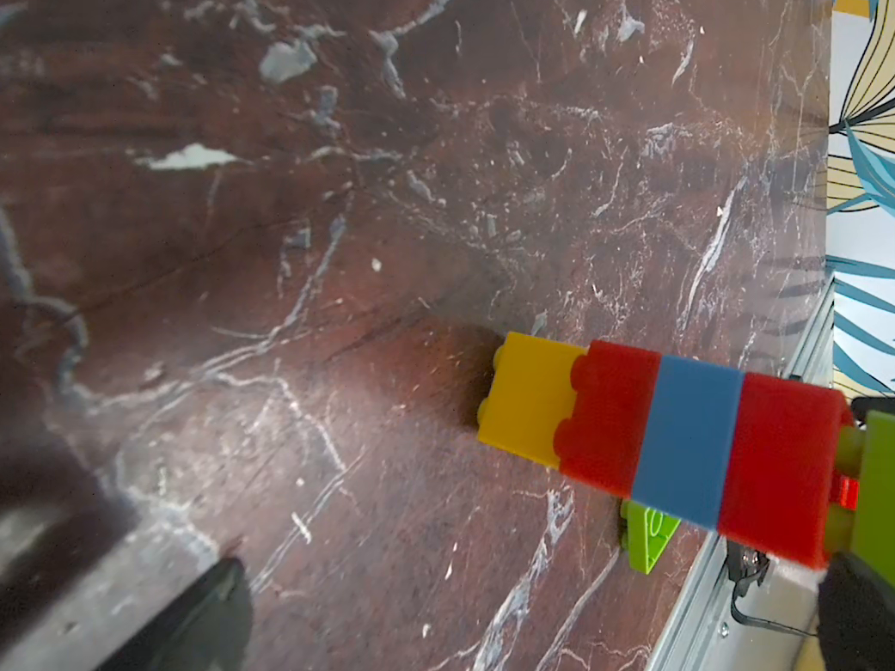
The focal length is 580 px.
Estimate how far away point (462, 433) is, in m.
0.175
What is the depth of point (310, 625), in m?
0.136
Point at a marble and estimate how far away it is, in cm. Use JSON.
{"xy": [304, 62], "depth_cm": 12.4}
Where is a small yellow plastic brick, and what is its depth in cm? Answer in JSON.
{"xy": [528, 405], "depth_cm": 16.5}
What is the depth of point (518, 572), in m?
0.206
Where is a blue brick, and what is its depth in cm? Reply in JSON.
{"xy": [683, 452], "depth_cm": 13.1}
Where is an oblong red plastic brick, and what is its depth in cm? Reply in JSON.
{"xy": [614, 373], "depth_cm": 14.9}
